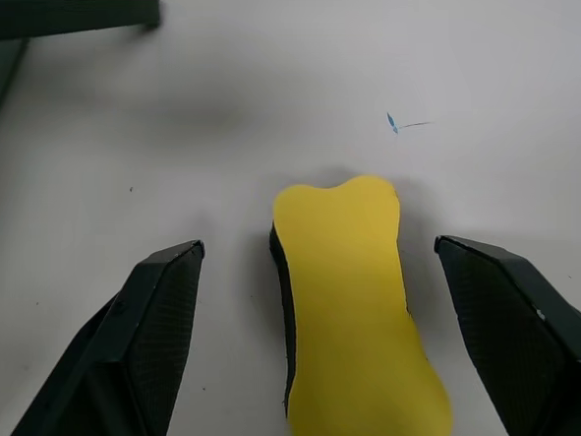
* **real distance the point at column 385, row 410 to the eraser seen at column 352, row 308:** 0.023 metres
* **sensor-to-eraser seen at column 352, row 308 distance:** 0.093 metres
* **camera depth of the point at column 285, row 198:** 0.105 metres
